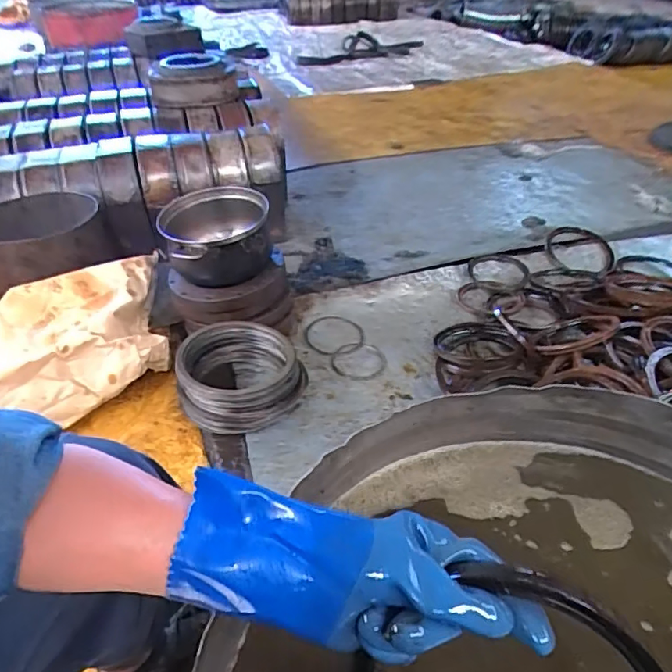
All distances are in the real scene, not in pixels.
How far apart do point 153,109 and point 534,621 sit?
181.1 cm

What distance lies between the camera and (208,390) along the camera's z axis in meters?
0.86

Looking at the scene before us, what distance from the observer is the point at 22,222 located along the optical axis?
1.24 metres

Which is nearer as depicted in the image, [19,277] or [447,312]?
[19,277]

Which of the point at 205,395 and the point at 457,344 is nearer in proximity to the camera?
the point at 205,395

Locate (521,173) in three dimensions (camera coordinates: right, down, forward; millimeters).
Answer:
(714, -627, 2008)

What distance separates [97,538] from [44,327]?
2.473ft

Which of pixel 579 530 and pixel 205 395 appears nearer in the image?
pixel 579 530

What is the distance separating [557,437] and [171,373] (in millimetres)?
739

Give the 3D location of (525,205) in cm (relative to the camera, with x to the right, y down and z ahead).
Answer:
(65.9, -45.5, 181.6)

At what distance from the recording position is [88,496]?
0.31 m

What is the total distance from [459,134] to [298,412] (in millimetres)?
2233

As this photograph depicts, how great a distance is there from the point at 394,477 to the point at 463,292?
0.82 meters

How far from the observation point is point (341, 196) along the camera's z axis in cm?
181.1

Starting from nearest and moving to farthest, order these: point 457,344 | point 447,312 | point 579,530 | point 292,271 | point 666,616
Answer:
1. point 666,616
2. point 579,530
3. point 457,344
4. point 447,312
5. point 292,271

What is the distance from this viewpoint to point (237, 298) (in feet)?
3.27

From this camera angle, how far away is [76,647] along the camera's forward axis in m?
0.38

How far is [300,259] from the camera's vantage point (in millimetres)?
1423

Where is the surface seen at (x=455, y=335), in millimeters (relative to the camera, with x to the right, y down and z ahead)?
(260, -1, 1132)

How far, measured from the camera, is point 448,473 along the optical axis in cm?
54.9

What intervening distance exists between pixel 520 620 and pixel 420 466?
10.23 inches

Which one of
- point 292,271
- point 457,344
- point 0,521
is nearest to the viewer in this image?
point 0,521

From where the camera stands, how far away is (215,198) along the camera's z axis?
1.12 m
